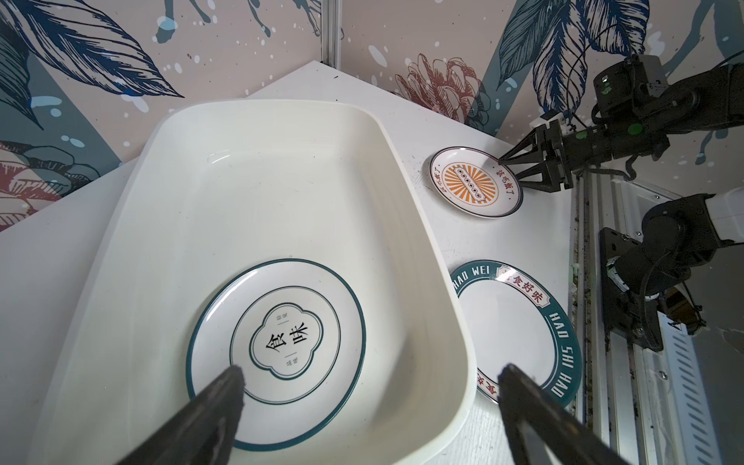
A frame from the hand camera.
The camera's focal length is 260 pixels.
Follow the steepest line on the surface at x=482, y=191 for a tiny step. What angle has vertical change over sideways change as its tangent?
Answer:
about 3 deg
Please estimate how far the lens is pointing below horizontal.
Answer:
about 53 deg
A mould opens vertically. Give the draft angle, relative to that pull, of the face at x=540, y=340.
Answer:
about 87 deg
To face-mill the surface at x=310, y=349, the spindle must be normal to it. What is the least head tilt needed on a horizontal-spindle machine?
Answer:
about 86 deg
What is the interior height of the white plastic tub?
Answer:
about 8.7 cm
